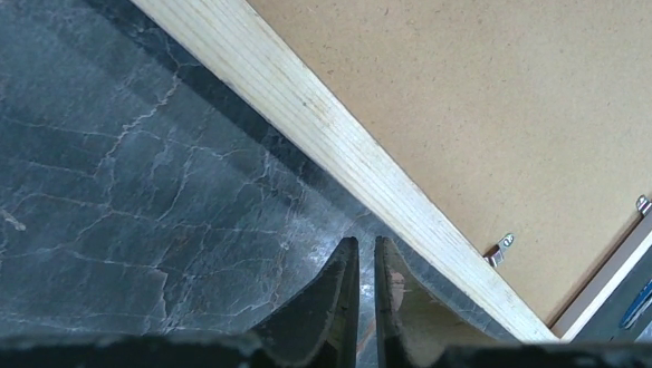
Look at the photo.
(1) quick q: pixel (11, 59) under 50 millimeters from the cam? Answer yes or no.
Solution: No.
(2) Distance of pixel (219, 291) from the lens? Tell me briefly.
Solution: 153 millimeters or so.
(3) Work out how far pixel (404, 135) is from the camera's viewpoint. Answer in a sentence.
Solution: It's about 147 millimeters away.
